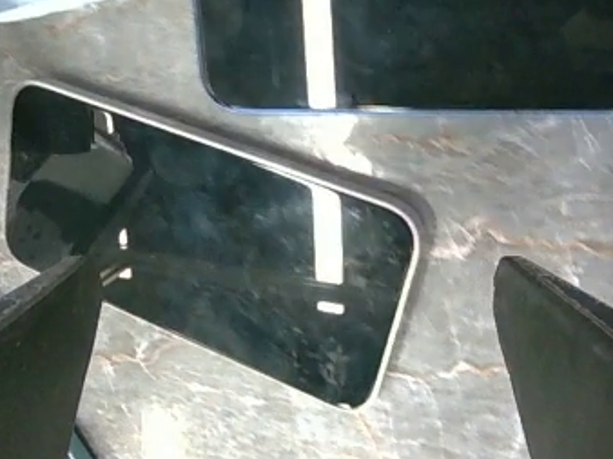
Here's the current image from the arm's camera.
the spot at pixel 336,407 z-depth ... 22.5 centimeters
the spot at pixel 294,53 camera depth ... 19.2 centimeters
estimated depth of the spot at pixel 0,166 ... 26.4 centimeters
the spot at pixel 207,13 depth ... 19.8 centimeters
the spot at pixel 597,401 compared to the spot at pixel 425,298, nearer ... the spot at pixel 597,401
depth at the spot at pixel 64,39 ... 23.4 centimeters
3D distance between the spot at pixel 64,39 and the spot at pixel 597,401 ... 20.1 centimeters
